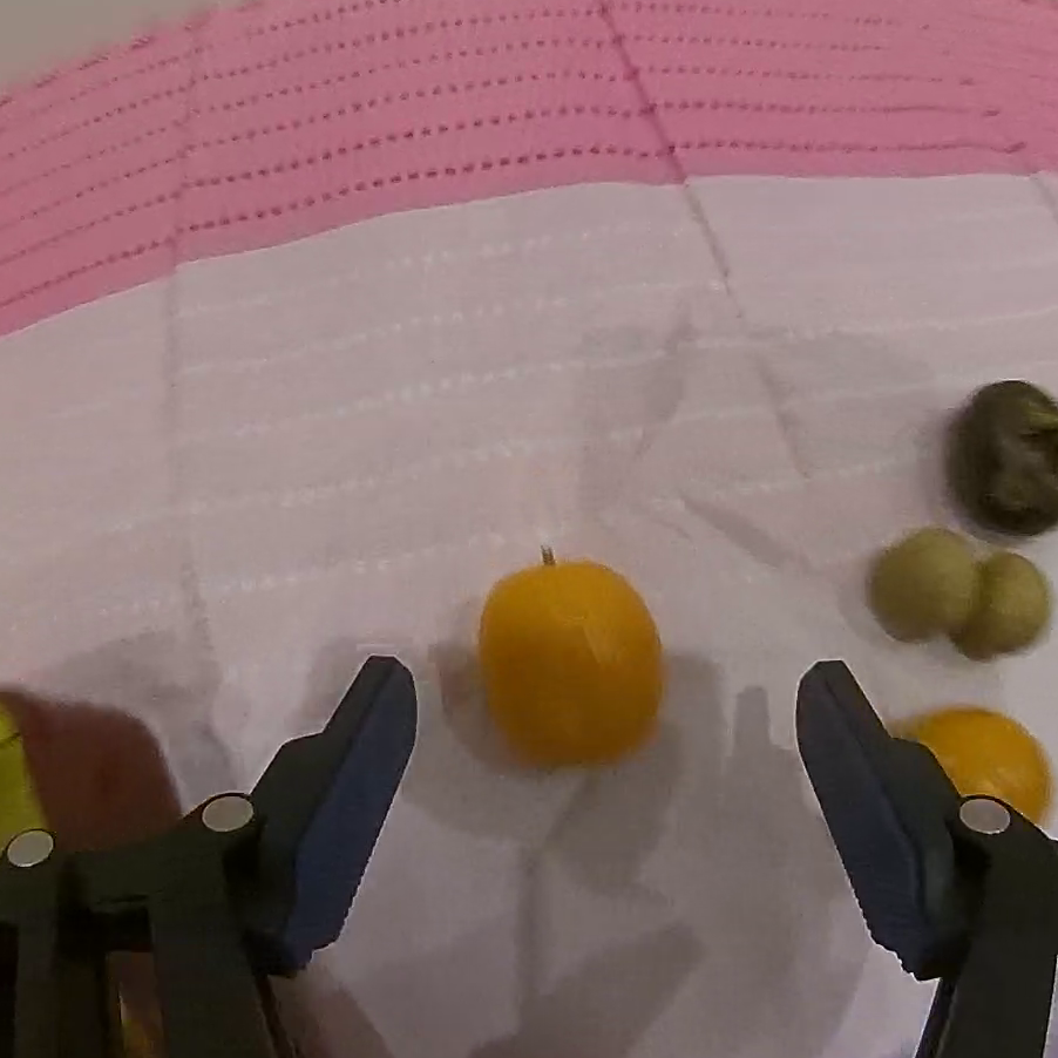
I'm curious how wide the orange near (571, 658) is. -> 34 mm.
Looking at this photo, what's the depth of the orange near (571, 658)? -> 127 mm.
